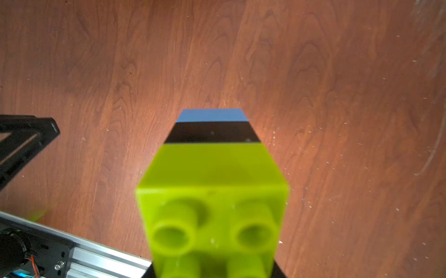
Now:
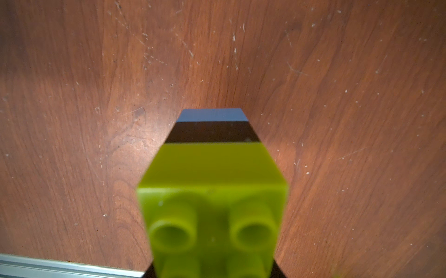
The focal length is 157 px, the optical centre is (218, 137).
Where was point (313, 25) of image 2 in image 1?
[310, 132]
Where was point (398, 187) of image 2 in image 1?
[366, 224]
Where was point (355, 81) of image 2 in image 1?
[332, 158]
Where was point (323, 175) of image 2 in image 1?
[319, 210]
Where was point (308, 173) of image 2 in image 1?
[310, 207]
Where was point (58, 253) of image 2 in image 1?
[136, 249]
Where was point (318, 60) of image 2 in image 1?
[313, 146]
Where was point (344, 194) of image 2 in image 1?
[334, 225]
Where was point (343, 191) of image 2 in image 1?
[332, 222]
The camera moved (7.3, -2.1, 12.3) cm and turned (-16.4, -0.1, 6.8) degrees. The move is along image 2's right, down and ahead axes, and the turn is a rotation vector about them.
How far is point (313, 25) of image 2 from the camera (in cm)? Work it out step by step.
Match in image 1: (310, 132)
Lens distortion: small, but non-square pixels can throw off triangulation
Estimated depth ≈ 11.0 cm
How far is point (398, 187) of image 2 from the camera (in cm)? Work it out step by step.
Match in image 1: (366, 224)
Lens distortion: small, but non-square pixels can throw off triangulation
Estimated depth ≈ 15.8 cm
